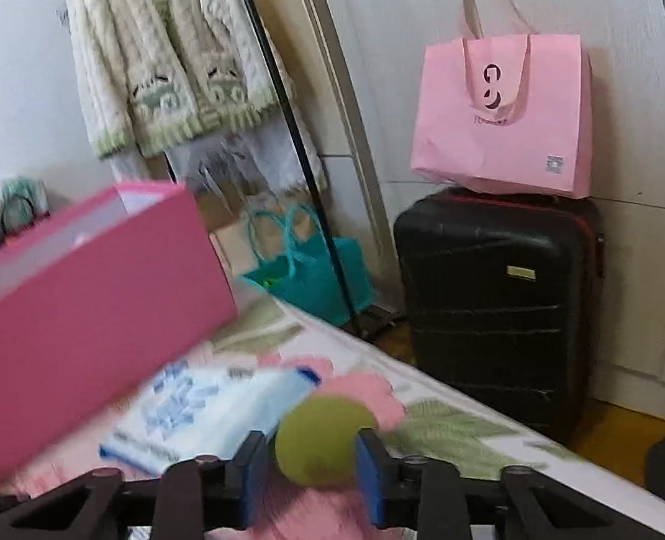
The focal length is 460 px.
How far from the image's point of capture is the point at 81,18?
0.935 m

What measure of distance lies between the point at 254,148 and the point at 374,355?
3.949 feet

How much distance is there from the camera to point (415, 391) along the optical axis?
230mm

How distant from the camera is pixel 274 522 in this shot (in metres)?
0.177

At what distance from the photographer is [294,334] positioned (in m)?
0.307

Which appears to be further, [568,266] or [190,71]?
[190,71]

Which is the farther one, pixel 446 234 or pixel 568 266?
pixel 446 234

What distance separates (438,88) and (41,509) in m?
0.840

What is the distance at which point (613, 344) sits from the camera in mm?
843

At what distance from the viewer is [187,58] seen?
1.092m

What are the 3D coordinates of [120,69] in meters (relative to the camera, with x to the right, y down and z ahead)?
(-0.520, -0.529, 1.010)

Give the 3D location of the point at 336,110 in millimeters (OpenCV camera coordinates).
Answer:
(15, -449, 1248)

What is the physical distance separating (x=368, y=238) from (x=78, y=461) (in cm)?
120.0

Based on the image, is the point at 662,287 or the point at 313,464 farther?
the point at 662,287

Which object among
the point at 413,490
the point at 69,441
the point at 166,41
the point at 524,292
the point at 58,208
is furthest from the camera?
the point at 58,208

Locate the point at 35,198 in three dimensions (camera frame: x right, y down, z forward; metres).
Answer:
(-1.035, -0.291, 1.380)

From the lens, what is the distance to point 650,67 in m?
0.559

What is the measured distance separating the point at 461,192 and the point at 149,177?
32.18 inches

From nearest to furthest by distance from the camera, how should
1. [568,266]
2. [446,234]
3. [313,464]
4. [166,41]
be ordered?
[313,464] → [568,266] → [446,234] → [166,41]

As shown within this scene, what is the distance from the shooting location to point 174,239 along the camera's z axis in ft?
1.009

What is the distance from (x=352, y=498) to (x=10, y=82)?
1791mm

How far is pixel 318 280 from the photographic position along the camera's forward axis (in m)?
1.155

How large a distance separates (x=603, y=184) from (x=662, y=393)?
1.556 ft
